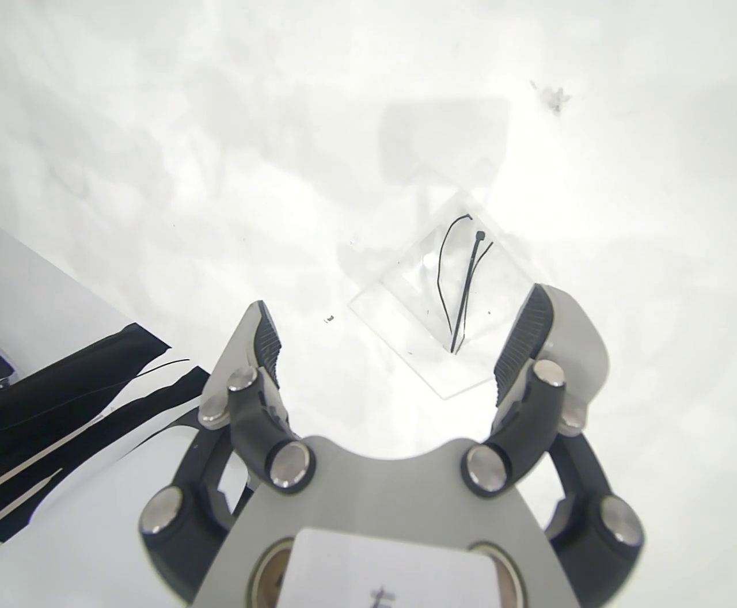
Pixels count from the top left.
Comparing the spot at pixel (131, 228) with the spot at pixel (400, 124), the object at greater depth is the spot at pixel (131, 228).
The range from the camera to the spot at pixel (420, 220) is 0.167 m.
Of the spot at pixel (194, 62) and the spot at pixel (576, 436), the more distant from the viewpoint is the spot at pixel (194, 62).
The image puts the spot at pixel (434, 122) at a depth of 0.141 m.
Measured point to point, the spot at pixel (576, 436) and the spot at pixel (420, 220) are 0.131 m apart.
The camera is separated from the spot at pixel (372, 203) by 0.171 m.
